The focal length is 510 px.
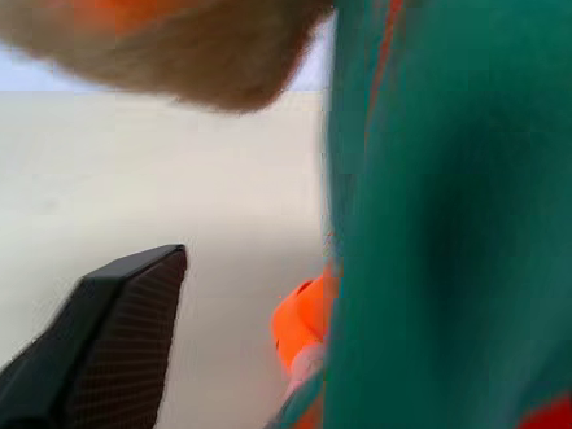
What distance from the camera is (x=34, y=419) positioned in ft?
0.184

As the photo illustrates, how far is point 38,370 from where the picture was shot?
0.206 ft

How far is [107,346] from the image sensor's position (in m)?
0.068

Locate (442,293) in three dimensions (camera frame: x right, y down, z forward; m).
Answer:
(0.018, 0.009, 0.058)

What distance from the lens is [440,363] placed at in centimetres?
5.9

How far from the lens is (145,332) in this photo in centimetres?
8.2

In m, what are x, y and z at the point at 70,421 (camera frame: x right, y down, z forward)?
(-0.025, 0.024, 0.059)

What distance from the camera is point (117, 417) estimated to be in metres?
0.070

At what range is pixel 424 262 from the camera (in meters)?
0.058

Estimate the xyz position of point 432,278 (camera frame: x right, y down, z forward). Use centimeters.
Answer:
(1.7, 0.7, 5.8)

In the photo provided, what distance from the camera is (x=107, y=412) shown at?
2.66 inches

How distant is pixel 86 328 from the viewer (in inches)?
2.64
